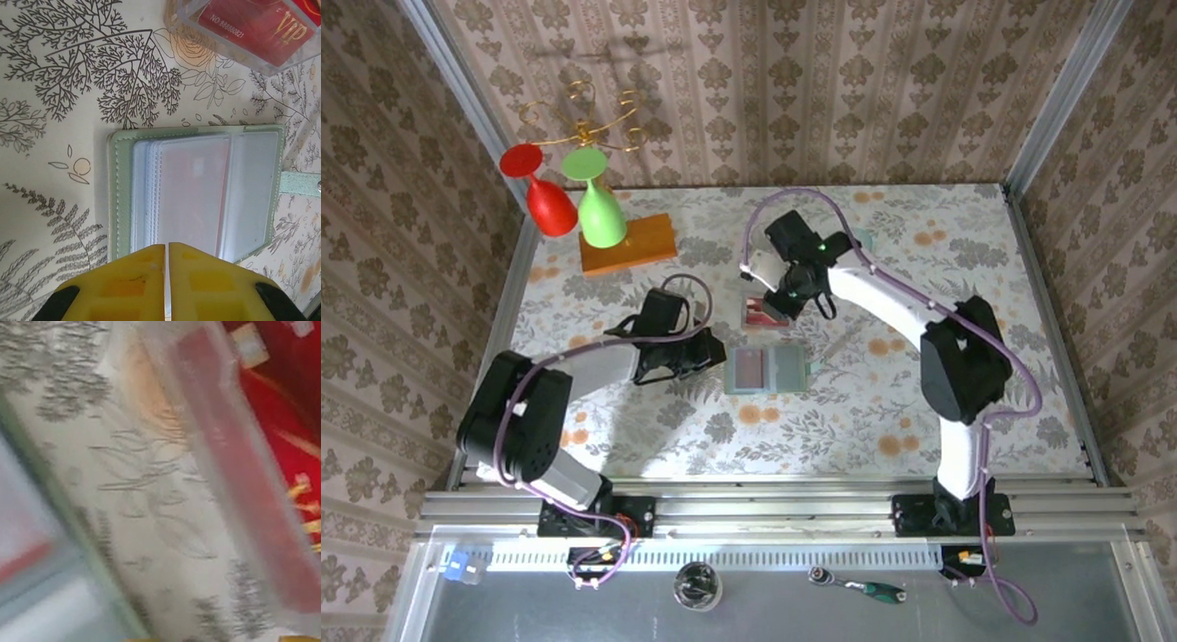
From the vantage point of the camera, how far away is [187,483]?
0.20 meters

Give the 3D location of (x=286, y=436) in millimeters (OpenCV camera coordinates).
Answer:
(33, -12, 161)

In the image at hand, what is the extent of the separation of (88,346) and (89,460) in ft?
0.12

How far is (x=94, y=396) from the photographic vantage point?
0.20 m

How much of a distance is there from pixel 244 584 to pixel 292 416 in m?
0.06

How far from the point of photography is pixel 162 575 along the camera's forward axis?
0.20 meters

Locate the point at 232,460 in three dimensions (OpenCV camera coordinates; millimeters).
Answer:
(22, -7, 193)

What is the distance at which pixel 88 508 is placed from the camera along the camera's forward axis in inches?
7.85

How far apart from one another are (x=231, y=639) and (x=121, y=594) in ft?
0.12

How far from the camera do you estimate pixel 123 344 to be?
193 mm

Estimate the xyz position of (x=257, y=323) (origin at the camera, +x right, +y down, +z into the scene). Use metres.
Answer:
(0.025, -0.041, 0.158)

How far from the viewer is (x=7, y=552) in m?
0.19

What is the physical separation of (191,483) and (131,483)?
0.02 meters

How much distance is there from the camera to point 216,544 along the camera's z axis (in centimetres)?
19.8

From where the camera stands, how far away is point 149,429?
19.6 cm

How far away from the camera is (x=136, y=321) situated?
0.631 feet
